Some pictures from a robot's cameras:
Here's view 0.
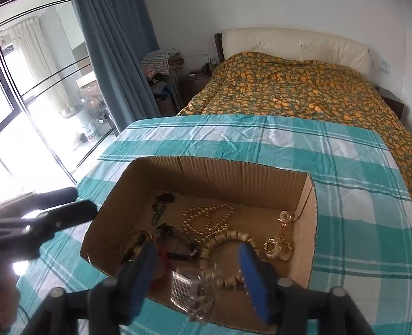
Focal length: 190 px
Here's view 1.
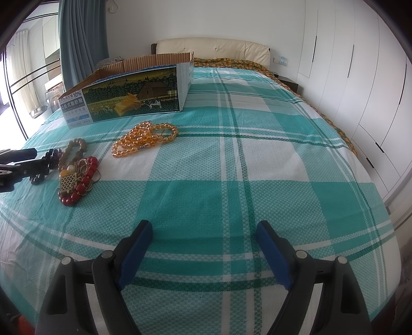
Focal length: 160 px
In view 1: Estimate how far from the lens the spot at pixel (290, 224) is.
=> 11.8 cm
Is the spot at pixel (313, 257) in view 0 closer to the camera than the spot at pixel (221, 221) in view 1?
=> no
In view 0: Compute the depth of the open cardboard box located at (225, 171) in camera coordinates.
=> 28.5 cm
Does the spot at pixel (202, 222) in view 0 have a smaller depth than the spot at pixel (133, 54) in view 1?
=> yes
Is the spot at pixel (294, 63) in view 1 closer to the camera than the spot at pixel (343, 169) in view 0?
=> no
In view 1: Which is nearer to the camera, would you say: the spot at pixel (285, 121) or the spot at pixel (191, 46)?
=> the spot at pixel (285, 121)
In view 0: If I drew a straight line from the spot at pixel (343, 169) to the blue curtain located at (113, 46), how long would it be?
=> 183.9 cm
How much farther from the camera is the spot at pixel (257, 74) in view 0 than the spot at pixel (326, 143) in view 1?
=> 140.2 cm
